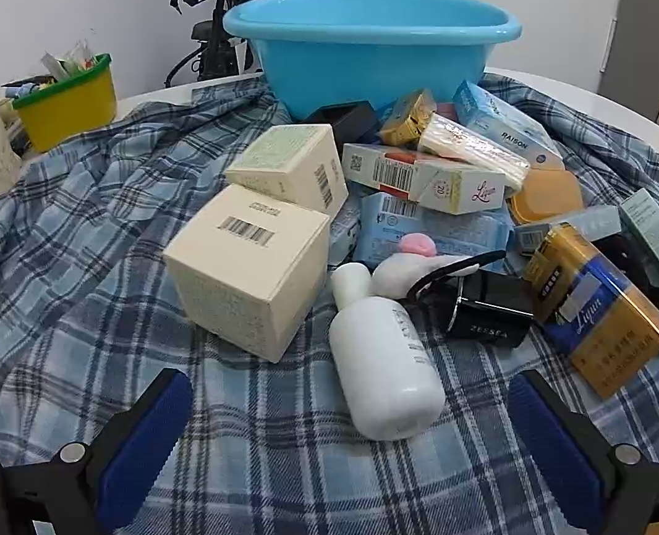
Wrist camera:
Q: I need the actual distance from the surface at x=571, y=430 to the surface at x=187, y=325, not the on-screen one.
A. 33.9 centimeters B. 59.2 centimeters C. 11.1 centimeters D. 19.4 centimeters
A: D
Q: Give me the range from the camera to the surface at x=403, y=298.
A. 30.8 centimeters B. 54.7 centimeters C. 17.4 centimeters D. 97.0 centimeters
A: C
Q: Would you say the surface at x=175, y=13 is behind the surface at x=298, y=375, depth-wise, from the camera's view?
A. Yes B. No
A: A
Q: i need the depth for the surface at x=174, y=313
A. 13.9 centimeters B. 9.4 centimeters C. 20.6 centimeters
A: C
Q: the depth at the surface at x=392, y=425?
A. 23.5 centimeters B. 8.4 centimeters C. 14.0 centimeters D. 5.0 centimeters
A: C
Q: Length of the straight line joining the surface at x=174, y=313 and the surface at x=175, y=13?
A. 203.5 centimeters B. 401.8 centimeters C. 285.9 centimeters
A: A
